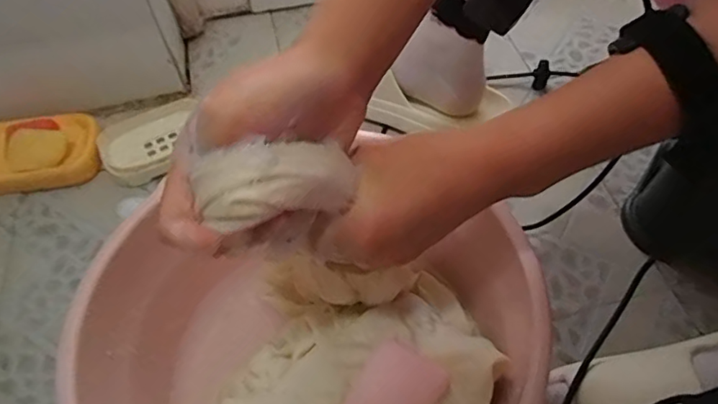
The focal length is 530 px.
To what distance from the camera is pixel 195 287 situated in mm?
460

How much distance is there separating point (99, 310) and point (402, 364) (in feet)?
0.677

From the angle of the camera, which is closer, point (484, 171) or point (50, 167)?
point (484, 171)

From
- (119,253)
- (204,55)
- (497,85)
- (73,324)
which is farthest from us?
(204,55)

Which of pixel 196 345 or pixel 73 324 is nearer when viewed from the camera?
pixel 73 324

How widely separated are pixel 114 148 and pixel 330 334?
0.377m

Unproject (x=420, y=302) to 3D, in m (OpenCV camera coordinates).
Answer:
(0.049, 0.078, 0.403)

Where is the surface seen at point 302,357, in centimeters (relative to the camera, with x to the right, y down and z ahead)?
(-3.7, 10.7, 36.4)

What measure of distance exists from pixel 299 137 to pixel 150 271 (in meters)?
0.222

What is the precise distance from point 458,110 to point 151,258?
1.124 ft

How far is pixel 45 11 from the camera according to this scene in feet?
1.872

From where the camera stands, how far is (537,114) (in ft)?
0.867

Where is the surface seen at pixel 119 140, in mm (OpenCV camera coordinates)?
(-261, -67, 618)

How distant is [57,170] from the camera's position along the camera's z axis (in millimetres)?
590

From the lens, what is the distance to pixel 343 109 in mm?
267

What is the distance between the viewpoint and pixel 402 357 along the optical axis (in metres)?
0.344

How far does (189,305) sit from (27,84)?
1.125ft

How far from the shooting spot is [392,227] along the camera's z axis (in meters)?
0.276

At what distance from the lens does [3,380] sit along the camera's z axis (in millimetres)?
474

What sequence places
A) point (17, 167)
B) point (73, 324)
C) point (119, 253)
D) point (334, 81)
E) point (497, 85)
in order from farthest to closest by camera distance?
point (497, 85) > point (17, 167) > point (119, 253) > point (73, 324) > point (334, 81)

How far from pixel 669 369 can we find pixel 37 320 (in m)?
0.531

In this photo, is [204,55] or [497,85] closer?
[497,85]

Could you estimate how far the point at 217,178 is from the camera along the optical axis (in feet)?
0.764
